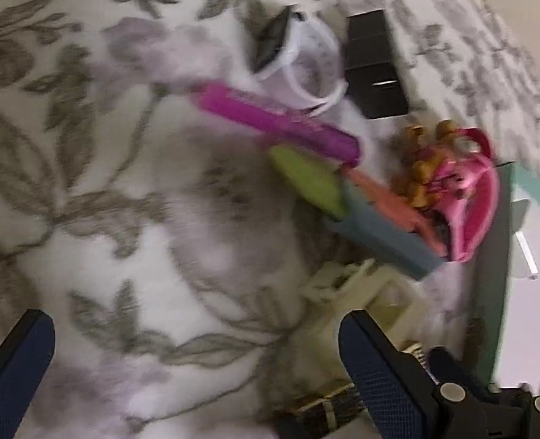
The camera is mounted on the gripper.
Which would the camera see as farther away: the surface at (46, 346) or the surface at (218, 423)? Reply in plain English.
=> The surface at (218, 423) is the more distant one.
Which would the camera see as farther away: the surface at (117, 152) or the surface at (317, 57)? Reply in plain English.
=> The surface at (317, 57) is the more distant one.
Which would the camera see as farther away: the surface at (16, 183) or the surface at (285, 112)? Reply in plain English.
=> The surface at (285, 112) is the more distant one.
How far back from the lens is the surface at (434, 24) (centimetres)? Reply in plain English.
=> The camera is 27.4 centimeters from the surface at (434, 24).
